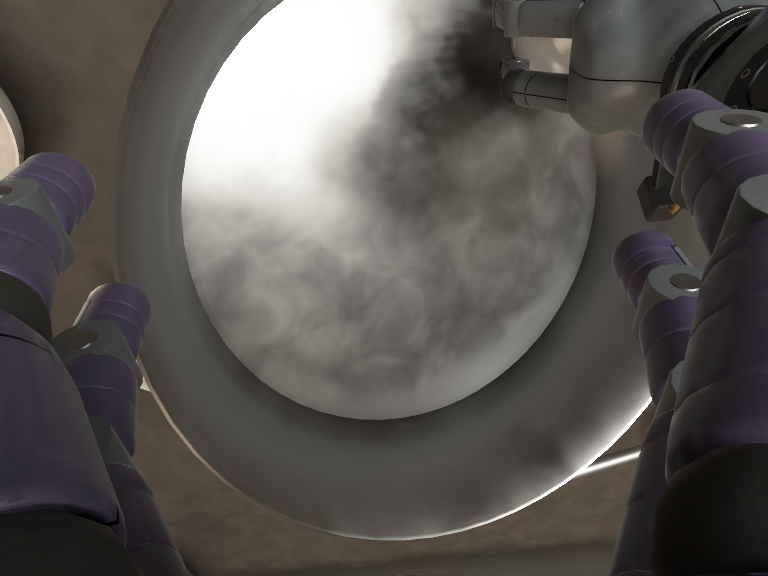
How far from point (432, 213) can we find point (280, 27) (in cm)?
19.5

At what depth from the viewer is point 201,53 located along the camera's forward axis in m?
0.279

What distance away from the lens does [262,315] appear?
0.418 metres

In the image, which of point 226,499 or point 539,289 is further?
point 226,499

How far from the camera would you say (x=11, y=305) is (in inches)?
3.19

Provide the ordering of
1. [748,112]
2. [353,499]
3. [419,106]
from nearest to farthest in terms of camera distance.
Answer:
[748,112] < [353,499] < [419,106]

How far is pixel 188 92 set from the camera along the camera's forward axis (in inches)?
11.43

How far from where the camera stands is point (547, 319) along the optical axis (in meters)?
0.545

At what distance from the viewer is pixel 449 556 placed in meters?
1.024

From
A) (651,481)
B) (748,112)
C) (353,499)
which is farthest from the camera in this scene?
(353,499)

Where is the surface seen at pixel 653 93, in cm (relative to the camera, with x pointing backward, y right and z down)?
(-24.2, 13.3, -9.6)

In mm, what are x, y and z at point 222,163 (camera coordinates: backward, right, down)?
(-373, -123, -95)

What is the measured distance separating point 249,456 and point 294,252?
16.5cm

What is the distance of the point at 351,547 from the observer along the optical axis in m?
0.981

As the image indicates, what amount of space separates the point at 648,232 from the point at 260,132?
0.986 ft

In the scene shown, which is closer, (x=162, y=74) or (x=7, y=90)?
(x=162, y=74)

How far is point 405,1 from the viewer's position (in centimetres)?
39.0

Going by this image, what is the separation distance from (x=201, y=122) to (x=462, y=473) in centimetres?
36.6

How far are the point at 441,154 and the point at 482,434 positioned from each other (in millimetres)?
271

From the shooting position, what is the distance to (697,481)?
0.045 metres

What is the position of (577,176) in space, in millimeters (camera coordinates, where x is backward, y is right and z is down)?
(-505, 199, -115)

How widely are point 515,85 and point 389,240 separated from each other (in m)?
0.167

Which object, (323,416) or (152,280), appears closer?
(152,280)
